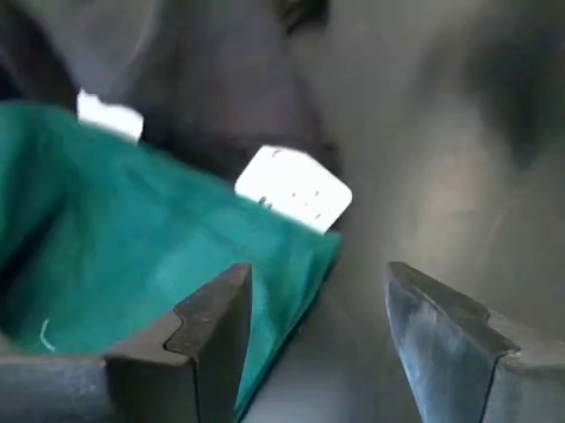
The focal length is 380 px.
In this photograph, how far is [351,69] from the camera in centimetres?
21.3

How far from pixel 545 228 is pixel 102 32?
223 millimetres

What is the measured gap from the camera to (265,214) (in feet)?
0.577

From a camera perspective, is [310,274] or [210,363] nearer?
[210,363]

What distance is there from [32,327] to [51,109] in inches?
4.24

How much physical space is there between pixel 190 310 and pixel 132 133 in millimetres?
149

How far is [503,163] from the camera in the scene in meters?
0.179

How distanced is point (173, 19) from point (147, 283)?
125 mm

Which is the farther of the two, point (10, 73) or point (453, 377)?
point (10, 73)

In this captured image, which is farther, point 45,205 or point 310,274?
point 45,205

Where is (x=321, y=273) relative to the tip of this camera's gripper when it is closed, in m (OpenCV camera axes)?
(0.005, 0.006, 0.054)

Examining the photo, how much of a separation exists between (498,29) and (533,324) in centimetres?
15.4

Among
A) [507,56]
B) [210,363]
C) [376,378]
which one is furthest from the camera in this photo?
[507,56]

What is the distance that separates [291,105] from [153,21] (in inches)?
2.97

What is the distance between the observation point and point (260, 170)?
185 mm

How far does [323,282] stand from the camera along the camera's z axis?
0.177 meters

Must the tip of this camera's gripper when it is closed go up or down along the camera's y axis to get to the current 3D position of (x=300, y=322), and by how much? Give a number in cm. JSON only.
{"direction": "down", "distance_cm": 3.0}

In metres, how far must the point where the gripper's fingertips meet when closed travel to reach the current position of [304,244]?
0.058

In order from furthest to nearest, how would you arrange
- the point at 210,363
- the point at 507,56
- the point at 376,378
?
the point at 507,56 > the point at 376,378 > the point at 210,363

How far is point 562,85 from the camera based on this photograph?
0.186m

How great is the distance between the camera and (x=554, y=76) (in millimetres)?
188

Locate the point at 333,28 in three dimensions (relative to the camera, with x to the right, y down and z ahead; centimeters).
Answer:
(3.0, -10.8, 22.5)

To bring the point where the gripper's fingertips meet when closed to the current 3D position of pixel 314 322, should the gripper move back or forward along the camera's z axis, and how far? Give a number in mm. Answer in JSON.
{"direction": "forward", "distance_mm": 63}

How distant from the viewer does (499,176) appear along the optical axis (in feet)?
0.583

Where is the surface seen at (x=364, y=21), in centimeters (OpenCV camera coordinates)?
(4.8, -11.1, 22.3)

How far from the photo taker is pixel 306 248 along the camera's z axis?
0.165 m

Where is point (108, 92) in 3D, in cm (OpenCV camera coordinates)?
(-7.9, -5.5, 17.5)
